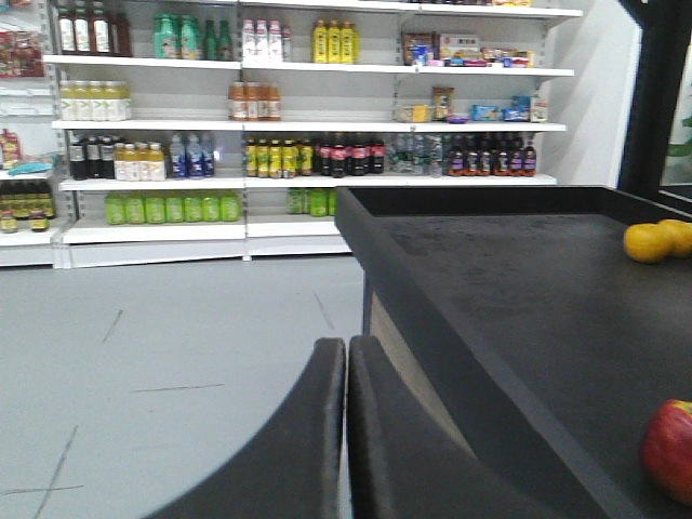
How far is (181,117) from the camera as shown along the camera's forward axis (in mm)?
2940

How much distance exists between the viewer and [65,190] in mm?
2665

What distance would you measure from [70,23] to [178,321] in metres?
1.454

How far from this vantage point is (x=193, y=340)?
6.708 ft

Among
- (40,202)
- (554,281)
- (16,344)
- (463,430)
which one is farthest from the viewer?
(40,202)

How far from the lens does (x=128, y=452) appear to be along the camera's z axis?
1462mm

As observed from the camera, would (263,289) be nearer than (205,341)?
No

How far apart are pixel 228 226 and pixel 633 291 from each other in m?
2.299

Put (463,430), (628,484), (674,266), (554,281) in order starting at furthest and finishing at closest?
(674,266)
(554,281)
(463,430)
(628,484)

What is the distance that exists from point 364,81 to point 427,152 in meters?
0.543

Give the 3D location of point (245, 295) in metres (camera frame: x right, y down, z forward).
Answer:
(-0.439, 0.246, 2.437)

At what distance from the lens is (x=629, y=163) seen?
1.356m

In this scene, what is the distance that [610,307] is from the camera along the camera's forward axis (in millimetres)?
859

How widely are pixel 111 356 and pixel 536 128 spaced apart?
244.9cm

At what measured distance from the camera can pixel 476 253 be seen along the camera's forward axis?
1074 millimetres

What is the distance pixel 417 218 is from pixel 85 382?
1.241 meters

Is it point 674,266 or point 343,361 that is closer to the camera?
point 343,361

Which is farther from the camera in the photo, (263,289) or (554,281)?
(263,289)

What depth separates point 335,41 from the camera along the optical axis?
2.746 meters

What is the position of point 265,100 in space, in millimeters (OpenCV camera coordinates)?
(-407, -750, 2838)

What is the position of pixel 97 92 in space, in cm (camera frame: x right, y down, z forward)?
(-114.7, -70.2, 253.9)

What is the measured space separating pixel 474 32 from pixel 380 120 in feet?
2.362

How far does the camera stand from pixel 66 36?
2462mm
